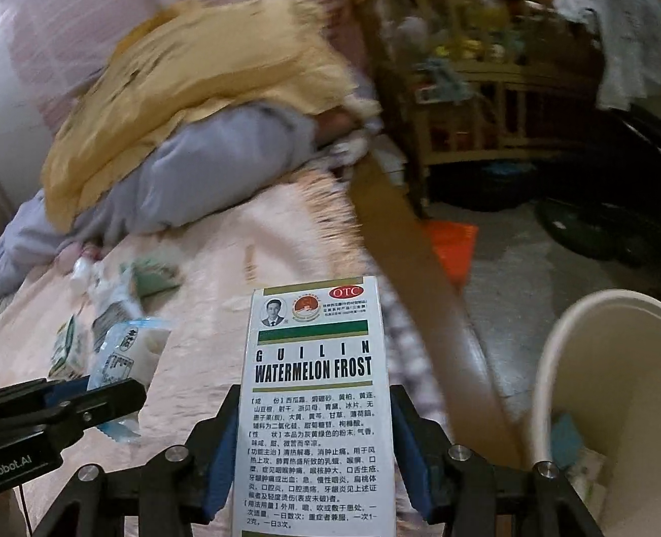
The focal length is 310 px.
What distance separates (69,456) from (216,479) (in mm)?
330

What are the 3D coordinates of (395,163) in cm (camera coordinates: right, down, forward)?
(22.9, -37.3, 104.7)

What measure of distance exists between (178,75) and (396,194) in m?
0.365

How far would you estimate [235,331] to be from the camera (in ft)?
0.890

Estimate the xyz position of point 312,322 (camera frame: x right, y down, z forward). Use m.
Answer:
(-0.006, 0.018, 0.105)

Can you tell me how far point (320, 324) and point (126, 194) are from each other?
0.500m

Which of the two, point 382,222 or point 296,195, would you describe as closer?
point 382,222

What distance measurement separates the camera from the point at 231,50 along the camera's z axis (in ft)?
1.201

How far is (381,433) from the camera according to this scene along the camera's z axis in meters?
0.080

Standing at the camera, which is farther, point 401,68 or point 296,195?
point 401,68

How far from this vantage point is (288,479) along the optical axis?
76 millimetres

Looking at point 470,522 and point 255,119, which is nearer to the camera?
point 470,522

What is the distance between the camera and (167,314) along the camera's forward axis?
33.5 cm

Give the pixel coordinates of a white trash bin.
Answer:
[628, 410]

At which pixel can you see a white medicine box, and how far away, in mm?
[313, 425], 84 mm

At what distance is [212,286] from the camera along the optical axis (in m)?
0.339

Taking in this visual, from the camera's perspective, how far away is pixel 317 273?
290mm

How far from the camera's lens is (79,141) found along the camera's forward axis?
42.0 centimetres

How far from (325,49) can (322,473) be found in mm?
533
